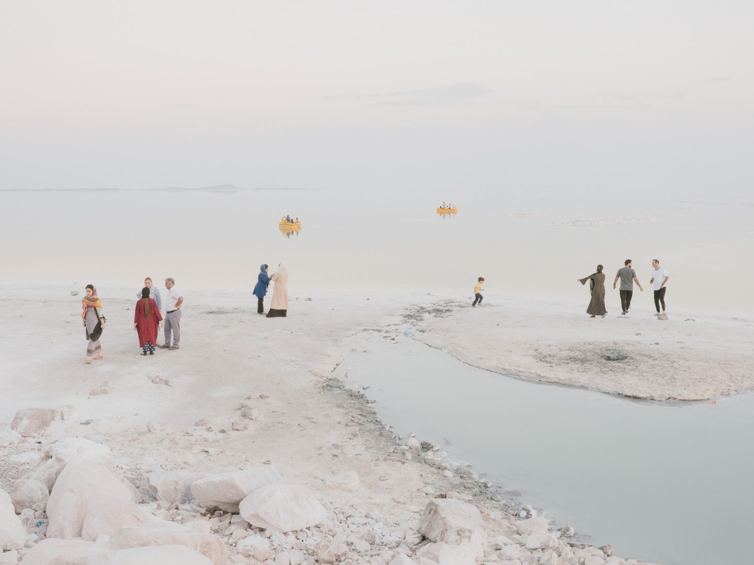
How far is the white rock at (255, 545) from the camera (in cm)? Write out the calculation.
Opposite edges: (236, 547), (269, 540)
Physical span ≈ 32.6 cm
Apparent span = √((269 - 236)² + (547 - 540)²) = 34 px
Focal length ≈ 600 px
Depth = focal length · physical span / apparent span = 600 · 32.6 / 34 = 575.3 cm
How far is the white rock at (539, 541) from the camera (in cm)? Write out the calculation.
Opposite edges: (524, 542), (558, 540)
Physical span ≈ 34.6 cm
Apparent span = √((558 - 524)² + (542 - 540)²) = 34 px
Depth = focal length · physical span / apparent span = 600 · 34.6 / 34 = 610.6 cm
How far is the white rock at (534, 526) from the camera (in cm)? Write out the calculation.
Opposite edges: (515, 527), (548, 524)
Physical span ≈ 36.1 cm
Apparent span = √((548 - 515)² + (527 - 524)²) = 33 px
Depth = focal length · physical span / apparent span = 600 · 36.1 / 33 = 656.4 cm
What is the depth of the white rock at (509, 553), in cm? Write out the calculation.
Opposite edges: (498, 552), (521, 552)
Physical span ≈ 22.9 cm
Apparent span = 521 - 498 = 23 px
Depth = focal length · physical span / apparent span = 600 · 22.9 / 23 = 597.4 cm
